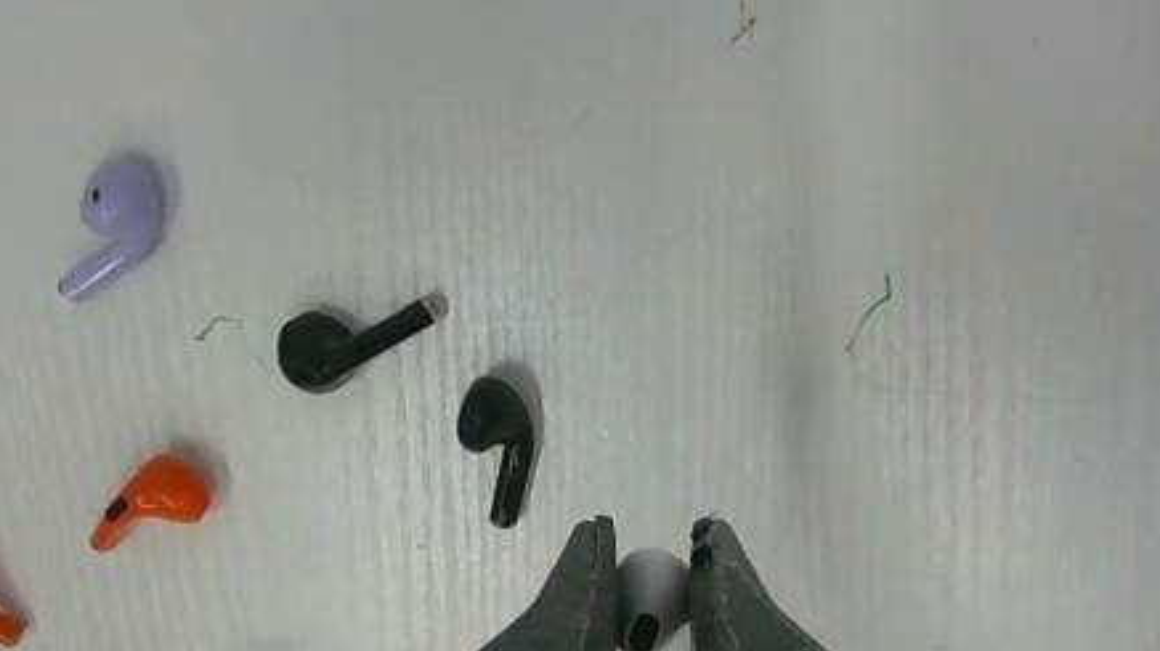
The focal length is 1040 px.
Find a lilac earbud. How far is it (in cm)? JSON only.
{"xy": [120, 195], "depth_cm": 20.2}
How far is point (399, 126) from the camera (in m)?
0.202
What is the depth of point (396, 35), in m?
0.198
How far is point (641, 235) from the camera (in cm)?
20.3
